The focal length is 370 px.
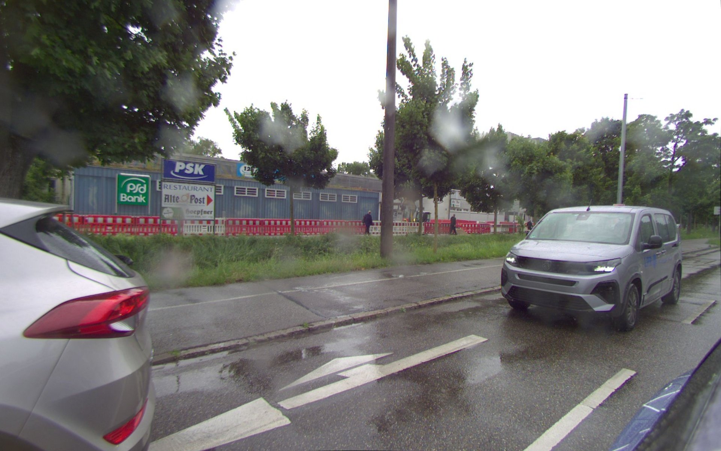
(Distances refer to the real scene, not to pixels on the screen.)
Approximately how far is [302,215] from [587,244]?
3276 centimetres

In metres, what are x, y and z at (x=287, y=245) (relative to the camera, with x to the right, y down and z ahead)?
(-3.06, 1.04, 16.61)

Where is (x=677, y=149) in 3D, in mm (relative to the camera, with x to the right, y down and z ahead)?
(32424, -6929, 37583)

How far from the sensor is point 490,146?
96.9ft

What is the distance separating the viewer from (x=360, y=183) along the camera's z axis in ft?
145

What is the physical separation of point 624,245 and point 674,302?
9.69 ft

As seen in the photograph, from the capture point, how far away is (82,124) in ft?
21.1

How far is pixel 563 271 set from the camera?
5.40 metres

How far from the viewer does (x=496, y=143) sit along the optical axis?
2927 centimetres

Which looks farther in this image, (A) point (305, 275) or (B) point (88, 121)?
(A) point (305, 275)

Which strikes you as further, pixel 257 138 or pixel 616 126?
pixel 616 126

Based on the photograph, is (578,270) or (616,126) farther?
(616,126)

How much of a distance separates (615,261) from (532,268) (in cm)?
105

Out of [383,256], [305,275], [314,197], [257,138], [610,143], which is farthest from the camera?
[610,143]

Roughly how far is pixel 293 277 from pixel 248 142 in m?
10.5

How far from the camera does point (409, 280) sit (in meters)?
8.43

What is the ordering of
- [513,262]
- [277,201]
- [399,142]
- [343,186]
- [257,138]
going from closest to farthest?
[513,262]
[399,142]
[257,138]
[277,201]
[343,186]

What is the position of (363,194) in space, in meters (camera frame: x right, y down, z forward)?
(0.88, -2.95, 41.94)

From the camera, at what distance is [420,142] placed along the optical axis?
494 inches

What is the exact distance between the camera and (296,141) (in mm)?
17054

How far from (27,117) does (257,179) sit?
11.6 meters

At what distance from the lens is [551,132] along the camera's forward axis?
36.9 meters

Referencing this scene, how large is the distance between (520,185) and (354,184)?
26.4 m
